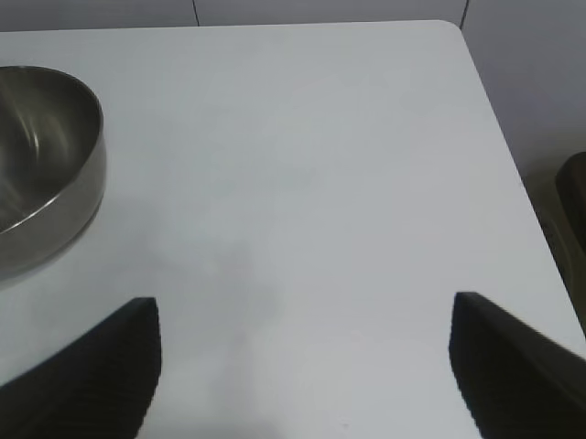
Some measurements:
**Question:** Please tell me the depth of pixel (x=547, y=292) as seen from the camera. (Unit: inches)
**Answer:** ~15.2 in

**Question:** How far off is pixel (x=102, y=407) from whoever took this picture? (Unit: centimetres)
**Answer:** ~9.0 cm

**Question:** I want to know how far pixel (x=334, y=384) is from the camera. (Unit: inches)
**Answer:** ~13.2 in

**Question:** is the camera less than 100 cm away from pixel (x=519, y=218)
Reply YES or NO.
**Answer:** YES

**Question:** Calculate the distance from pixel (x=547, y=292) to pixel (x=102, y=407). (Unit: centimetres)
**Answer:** ~38.4 cm

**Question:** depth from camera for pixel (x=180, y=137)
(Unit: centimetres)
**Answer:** ~50.5 cm

